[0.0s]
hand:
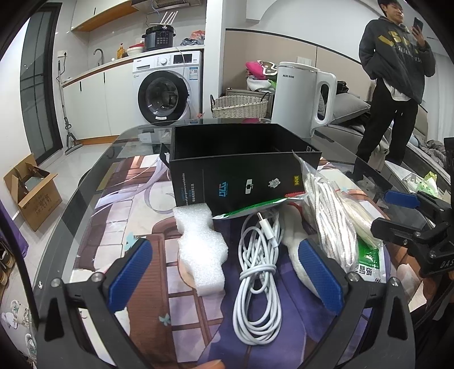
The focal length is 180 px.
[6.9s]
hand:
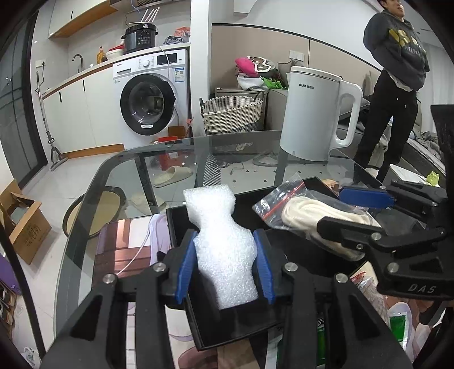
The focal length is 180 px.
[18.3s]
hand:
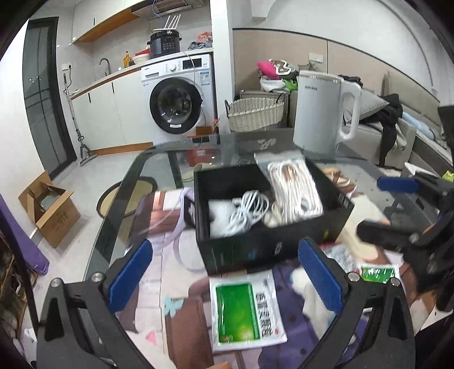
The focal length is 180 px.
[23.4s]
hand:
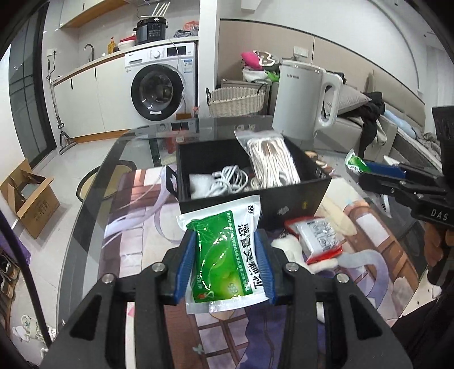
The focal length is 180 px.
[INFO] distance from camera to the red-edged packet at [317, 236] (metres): 0.178
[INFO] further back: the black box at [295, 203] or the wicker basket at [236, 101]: wicker basket
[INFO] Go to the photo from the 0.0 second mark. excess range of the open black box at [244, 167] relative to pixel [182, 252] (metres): 0.043
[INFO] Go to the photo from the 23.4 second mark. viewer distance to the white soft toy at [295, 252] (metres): 0.166
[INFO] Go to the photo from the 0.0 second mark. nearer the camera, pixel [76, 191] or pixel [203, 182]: pixel [203, 182]
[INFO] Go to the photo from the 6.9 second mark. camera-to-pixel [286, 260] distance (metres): 0.084
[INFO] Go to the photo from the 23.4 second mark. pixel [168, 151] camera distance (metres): 0.378
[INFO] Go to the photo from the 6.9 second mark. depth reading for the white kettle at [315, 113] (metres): 0.332
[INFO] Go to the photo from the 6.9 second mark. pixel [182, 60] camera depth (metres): 0.952
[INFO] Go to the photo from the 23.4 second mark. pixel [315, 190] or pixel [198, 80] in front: pixel [315, 190]
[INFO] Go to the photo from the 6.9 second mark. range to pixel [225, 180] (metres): 0.332
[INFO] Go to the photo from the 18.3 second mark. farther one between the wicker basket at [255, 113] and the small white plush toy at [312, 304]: wicker basket
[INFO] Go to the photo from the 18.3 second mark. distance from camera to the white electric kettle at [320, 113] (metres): 0.377
